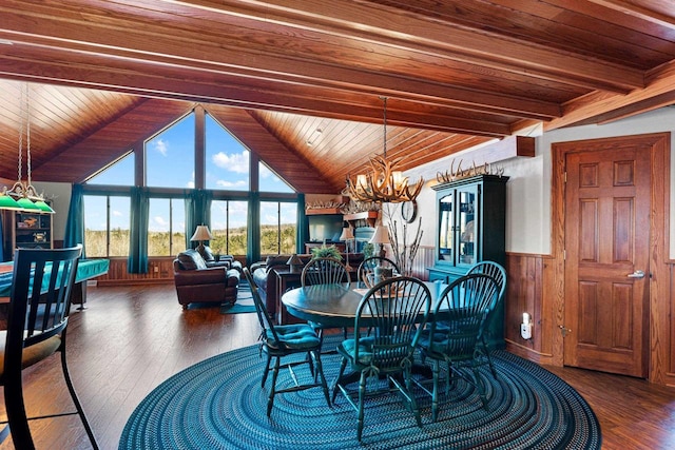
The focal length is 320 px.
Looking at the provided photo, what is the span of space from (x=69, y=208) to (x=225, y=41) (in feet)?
25.8

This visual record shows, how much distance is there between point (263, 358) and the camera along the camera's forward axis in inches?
129

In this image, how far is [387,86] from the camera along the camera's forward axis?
8.14 feet

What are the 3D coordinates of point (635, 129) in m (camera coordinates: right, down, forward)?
(2.72, -0.88, 2.95)

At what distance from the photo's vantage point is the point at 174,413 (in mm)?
2268

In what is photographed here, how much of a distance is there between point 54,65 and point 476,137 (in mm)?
4251

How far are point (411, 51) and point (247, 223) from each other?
749 centimetres

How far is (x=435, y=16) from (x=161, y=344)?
4.04 meters

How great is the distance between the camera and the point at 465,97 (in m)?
2.71

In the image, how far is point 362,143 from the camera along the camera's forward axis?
236 inches

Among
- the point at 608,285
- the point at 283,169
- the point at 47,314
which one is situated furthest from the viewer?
the point at 283,169

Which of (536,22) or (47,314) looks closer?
(47,314)

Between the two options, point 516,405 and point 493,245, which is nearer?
point 516,405

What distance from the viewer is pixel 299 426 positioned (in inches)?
84.2

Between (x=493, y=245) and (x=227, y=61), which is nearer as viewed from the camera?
(x=227, y=61)

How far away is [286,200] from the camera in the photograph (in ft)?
30.2

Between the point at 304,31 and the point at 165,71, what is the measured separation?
48.1 inches

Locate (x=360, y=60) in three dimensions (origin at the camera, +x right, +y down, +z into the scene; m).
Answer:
(0.16, -1.16, 2.28)

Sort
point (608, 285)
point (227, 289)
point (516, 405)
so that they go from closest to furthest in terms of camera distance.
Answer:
point (516, 405) < point (608, 285) < point (227, 289)

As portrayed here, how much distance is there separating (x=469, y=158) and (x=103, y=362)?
471 cm

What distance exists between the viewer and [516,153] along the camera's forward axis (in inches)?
134

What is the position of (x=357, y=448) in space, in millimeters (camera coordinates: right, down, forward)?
(116, 1334, 1930)

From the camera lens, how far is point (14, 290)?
134 centimetres
